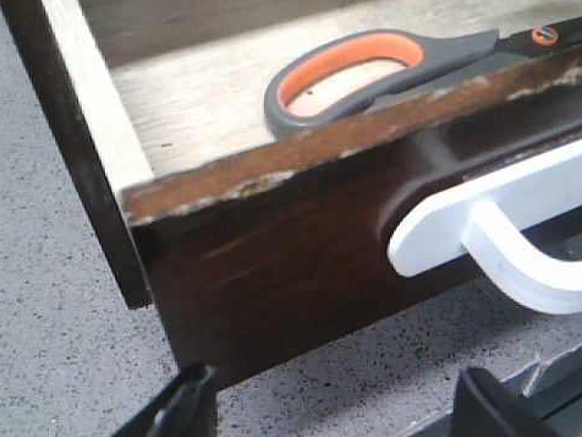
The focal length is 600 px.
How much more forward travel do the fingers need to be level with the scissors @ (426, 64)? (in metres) 0.174 m more.
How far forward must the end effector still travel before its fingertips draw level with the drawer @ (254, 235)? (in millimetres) 17 mm more.
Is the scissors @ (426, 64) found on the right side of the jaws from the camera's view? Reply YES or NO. YES
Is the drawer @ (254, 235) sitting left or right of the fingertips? Easy: left.
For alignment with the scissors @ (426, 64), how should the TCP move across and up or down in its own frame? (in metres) Shift 0.041 m to the right and 0.050 m up.
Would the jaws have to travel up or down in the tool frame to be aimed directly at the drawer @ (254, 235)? In the tool frame, the vertical direction toward the drawer @ (254, 235) is up.
